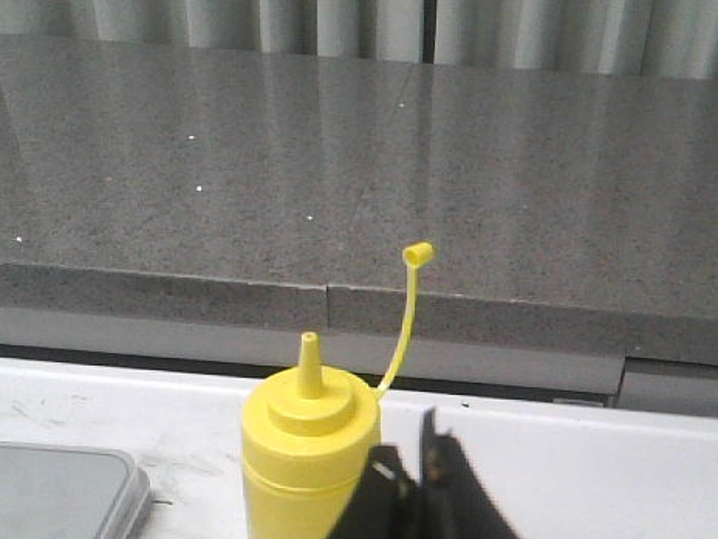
The bottle seen at (x=299, y=480) appears at a camera distance of 315 mm.
Point (x=251, y=206) appears at a camera distance of 684 mm.
Point (x=308, y=281) appears at a camera distance of 569 mm.
Point (x=417, y=332) appears at a camera distance of 569 mm.
Point (x=427, y=51) appears at a camera distance of 1132 mm.
Point (x=698, y=163) appears at a camera distance of 783 mm.
